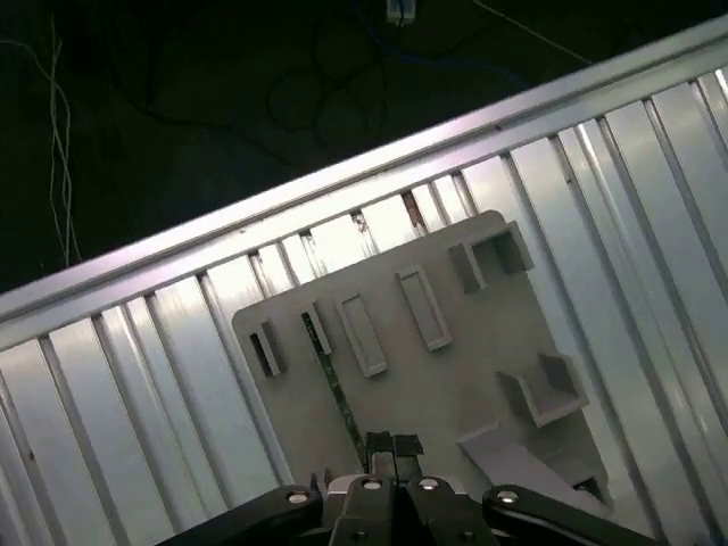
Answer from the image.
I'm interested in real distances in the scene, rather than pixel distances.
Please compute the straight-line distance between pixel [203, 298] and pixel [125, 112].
About 105.3 cm, straight-line.

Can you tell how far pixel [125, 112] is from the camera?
I'd say 114.2 cm.

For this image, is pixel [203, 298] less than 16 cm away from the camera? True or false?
false

